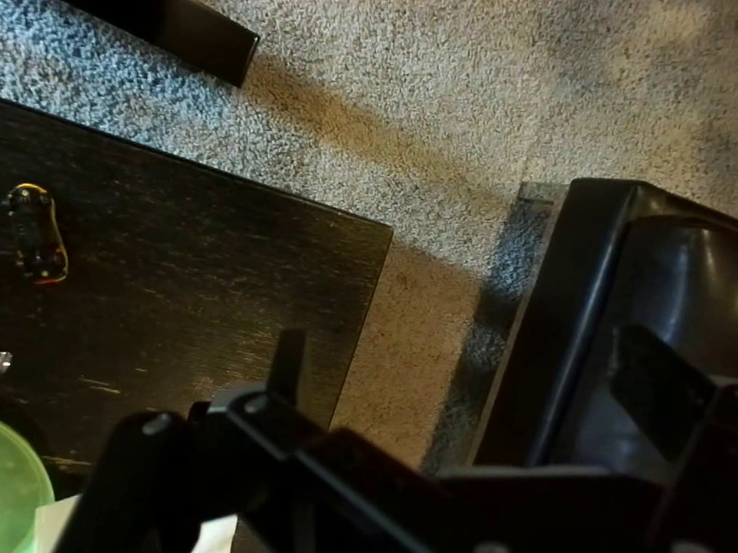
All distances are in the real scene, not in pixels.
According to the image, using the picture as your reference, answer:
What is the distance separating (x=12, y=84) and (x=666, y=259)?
86.7 cm

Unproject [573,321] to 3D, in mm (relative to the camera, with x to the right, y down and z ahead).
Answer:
(261, 58, 725)

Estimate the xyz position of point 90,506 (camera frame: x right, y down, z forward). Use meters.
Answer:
(-0.043, 0.035, 0.085)

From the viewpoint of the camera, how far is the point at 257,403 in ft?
0.37

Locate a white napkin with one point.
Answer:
(216, 533)

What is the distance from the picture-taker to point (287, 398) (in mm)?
125

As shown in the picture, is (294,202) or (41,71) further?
(41,71)

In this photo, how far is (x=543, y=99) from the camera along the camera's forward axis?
955 millimetres

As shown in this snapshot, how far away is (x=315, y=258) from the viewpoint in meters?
0.49

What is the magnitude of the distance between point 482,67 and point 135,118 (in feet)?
1.79

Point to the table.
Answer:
(184, 299)

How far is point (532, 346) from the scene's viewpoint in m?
0.79

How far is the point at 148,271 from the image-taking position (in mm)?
451

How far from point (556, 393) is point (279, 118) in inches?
22.06

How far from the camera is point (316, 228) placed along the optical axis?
481mm

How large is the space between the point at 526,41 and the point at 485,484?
3.166 ft

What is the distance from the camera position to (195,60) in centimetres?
72.9

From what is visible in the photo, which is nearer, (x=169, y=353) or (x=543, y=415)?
(x=169, y=353)

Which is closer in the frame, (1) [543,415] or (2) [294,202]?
(2) [294,202]
